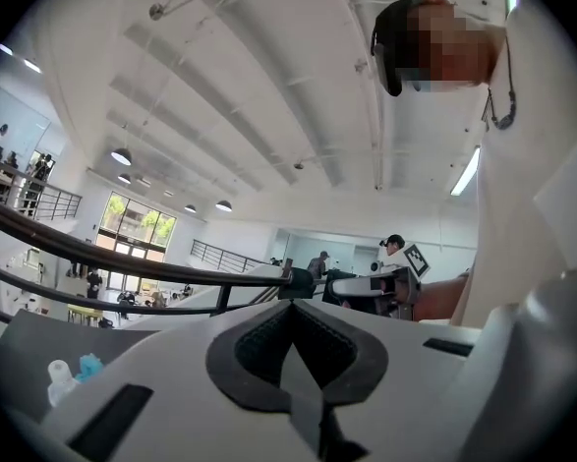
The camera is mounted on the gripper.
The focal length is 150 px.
Operator: Along the viewing direction, how far away is point (x=375, y=178)? Report lengths in cm. Return JSON.
Robot: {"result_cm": 318}
Operator: Let me know the depth of point (x=337, y=217). Report lengths in cm. Return JSON.
Robot: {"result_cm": 420}
Operator: Would you say point (x=332, y=124) or point (x=322, y=206) is farther from the camera? Return JSON.
Robot: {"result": "point (x=322, y=206)"}
Operator: between point (x=282, y=123) and point (x=326, y=91) which is further from camera
Return JSON.
Robot: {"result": "point (x=282, y=123)"}
Operator: At what distance from the camera does point (x=270, y=119) appear? Report lengths in cm. Return JSON.
Robot: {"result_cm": 269}
